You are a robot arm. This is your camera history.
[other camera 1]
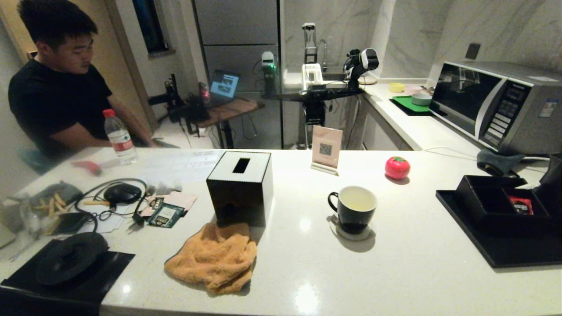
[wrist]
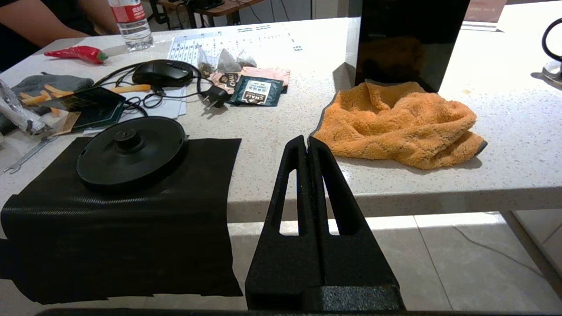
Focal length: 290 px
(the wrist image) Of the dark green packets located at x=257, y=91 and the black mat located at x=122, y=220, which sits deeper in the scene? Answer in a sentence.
The dark green packets are farther.
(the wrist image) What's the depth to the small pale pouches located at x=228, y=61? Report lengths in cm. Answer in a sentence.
It's about 52.1 cm away.
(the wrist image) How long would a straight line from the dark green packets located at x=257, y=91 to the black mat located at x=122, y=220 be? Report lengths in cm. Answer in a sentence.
That's roughly 26.1 cm.
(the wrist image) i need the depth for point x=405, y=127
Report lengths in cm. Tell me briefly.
33.6 cm or so.
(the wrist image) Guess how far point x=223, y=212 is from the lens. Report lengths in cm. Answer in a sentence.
It's roughly 27.9 cm from the lens.
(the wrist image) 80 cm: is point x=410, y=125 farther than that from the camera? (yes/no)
No.
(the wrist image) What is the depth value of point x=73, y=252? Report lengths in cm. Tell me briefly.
29.8 cm or so.
